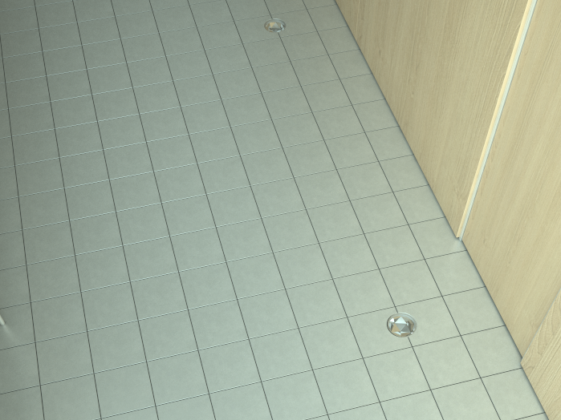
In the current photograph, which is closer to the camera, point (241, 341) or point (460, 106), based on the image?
point (241, 341)

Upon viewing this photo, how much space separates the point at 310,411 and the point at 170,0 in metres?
4.26

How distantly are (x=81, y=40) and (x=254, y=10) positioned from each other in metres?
1.49

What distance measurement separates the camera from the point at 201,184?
204 inches

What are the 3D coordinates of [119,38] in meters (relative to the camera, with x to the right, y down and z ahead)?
(-1.34, -1.35, 6.41)

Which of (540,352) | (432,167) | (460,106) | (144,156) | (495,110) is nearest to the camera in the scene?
(540,352)

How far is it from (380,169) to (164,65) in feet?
6.75

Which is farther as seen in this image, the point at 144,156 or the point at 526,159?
the point at 144,156

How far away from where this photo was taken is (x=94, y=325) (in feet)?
14.2

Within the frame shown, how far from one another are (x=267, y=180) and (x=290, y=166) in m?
0.22

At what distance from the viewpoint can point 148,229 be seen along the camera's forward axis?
4892mm

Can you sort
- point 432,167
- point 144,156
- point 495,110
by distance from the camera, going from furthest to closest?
point 144,156
point 432,167
point 495,110

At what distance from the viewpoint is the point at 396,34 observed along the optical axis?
540cm

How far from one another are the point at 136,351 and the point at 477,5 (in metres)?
2.74

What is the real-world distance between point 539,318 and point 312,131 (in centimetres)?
241

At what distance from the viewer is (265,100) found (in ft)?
19.2

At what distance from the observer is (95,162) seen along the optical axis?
211 inches

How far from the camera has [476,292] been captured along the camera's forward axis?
447 centimetres

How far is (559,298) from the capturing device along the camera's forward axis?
3581 millimetres

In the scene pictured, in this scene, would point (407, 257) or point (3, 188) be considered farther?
point (3, 188)

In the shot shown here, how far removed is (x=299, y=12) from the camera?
665 centimetres

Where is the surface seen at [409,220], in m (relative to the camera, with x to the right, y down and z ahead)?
(0.90, 0.07, 4.93)

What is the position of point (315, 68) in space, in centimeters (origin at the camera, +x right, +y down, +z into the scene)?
(28, -109, 611)
